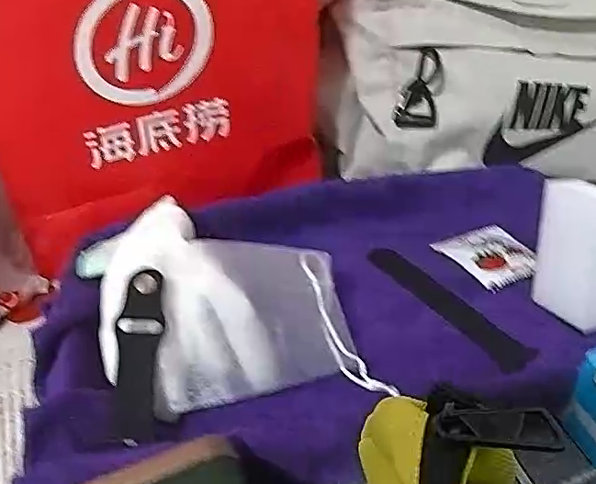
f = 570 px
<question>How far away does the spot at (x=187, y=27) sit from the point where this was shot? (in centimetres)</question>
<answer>33.5 centimetres</answer>
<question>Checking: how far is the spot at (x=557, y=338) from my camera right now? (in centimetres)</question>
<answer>30.4 centimetres</answer>
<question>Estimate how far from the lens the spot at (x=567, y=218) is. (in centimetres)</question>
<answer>30.0 centimetres</answer>
